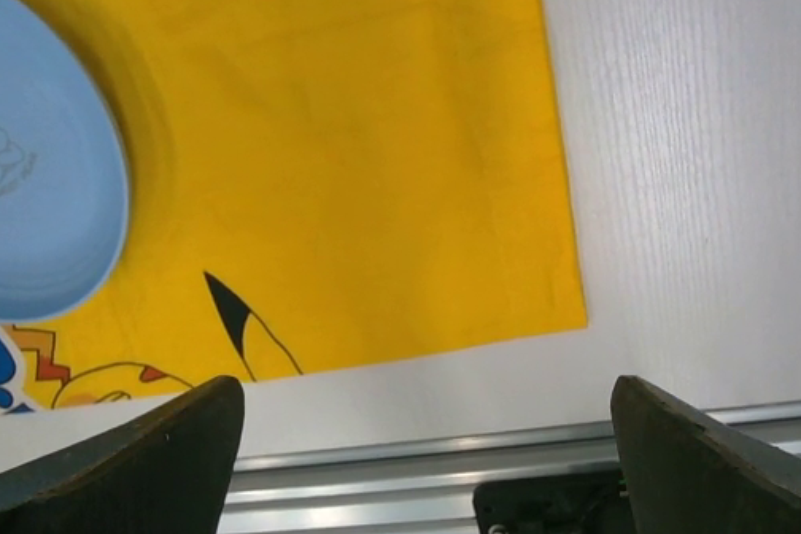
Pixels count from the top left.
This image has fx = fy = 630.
Taken left-right from the claw, the blue plate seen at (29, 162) is located 230 mm left.
Right now, the yellow cloth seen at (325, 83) is 221 mm from the gripper tips.
The distance from the camera to the blue plate comes out to 352 mm.
